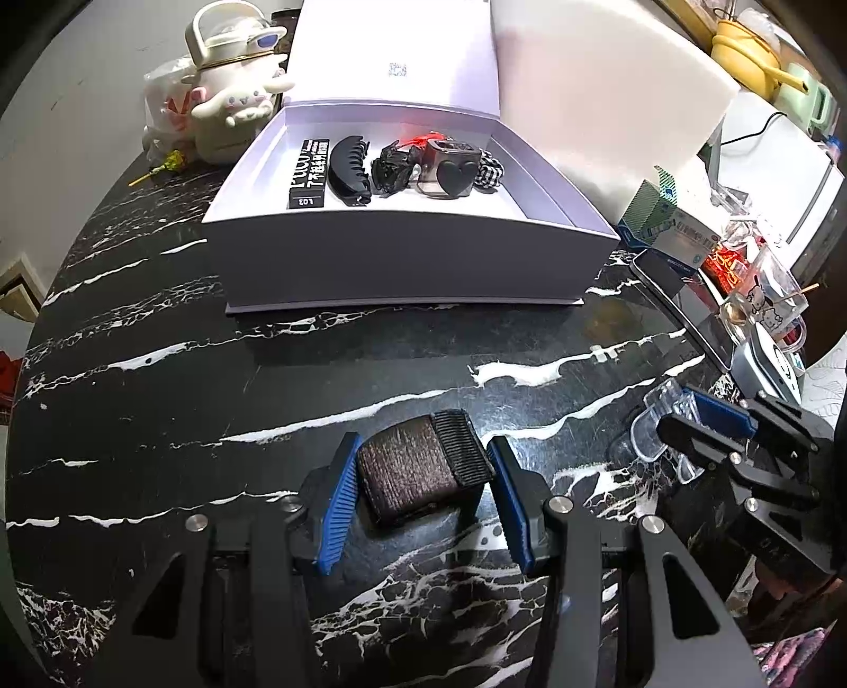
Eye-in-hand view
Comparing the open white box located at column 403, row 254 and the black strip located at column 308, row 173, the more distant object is the black strip.
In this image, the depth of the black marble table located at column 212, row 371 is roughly 13.4 cm.
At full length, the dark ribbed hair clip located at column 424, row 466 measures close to 3.9 cm.
